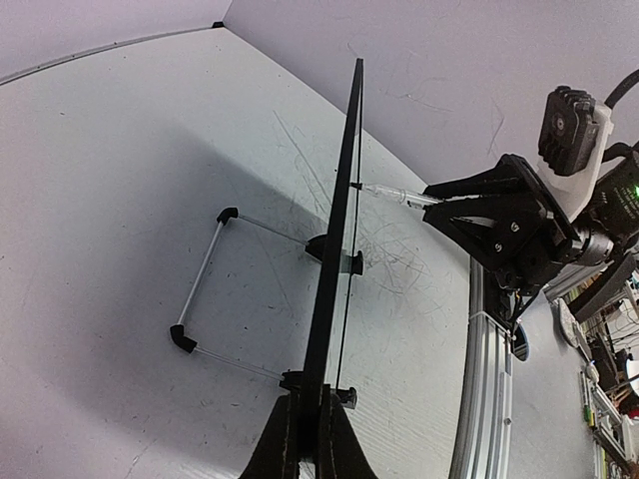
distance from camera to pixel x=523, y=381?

Depth: 483mm.

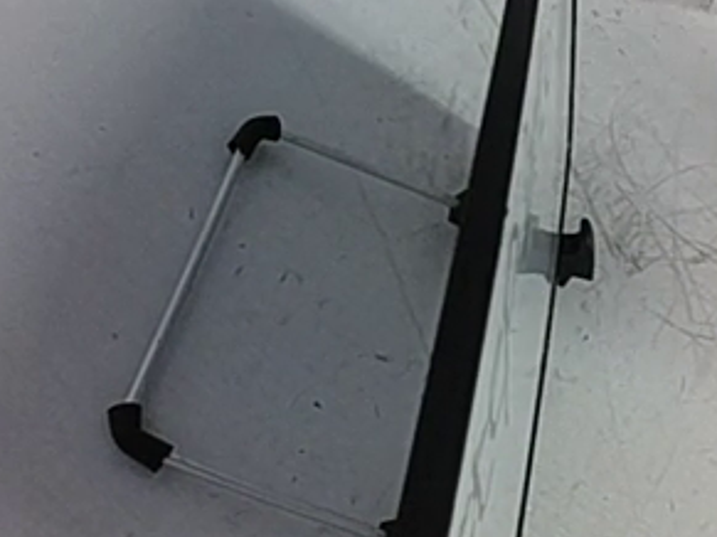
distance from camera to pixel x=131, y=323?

Depth: 299mm.

